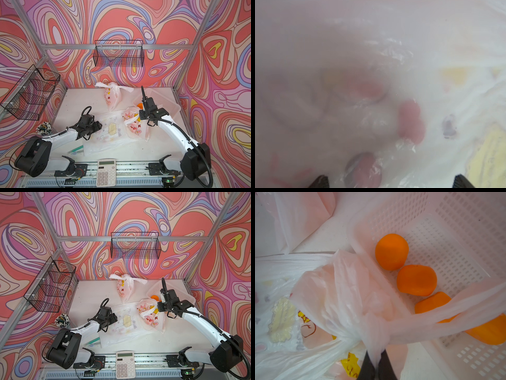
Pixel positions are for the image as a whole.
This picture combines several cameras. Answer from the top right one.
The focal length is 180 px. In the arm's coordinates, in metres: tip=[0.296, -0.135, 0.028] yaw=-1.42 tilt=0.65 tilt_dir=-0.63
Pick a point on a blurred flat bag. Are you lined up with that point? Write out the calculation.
Blurred flat bag: at (490, 96)
Spot straight below the gripper: (376, 172)
Error right in the picture ≈ 0.108 m
Error up in the picture ≈ 0.041 m
Picture right, in the arm's axes = (cos(yaw), sin(yaw)) = (cos(-1.42), sin(-1.42)) = (0.150, -0.989)
Picture up, in the arm's axes = (-sin(yaw), cos(yaw)) = (0.989, 0.150)
Move = error right × picture right + error up × picture up = 0.108 × (0.150, -0.989) + 0.041 × (0.989, 0.150) = (0.057, -0.101) m
Target = tip + move = (0.296, -0.135) + (0.057, -0.101) = (0.353, -0.236) m
Distance to move = √(0.057² + (-0.101)²) = 0.116 m
Lined up (within 0.02 m)? 0.116 ≥ 0.02, so no
